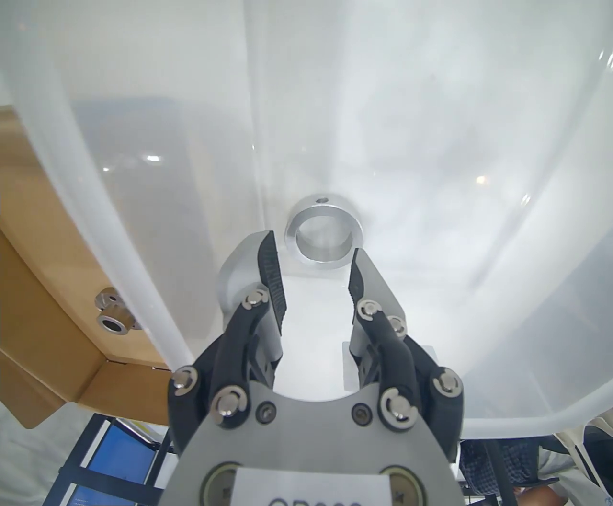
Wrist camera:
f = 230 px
If you measured straight from the spot at (299,27) to the spot at (398,208) with a ruler, what would you get? Measure in inches.
4.2 in
Estimate the distance that separates the spot at (228,218) and the spot at (449,216). Measure in inches.
5.8 in
In terms of distance from the camera, does the spot at (299,27) exceed the spot at (364,420)? Return a boolean.
true
Are the camera and the spot at (398,208) separated by more than 9 in? Return a boolean.
false
For this photo, is the spot at (439,185) or the spot at (94,323) closer to the camera?
the spot at (439,185)
Depth of the spot at (228,218) from the viewer? Measure in inches.
6.1 in
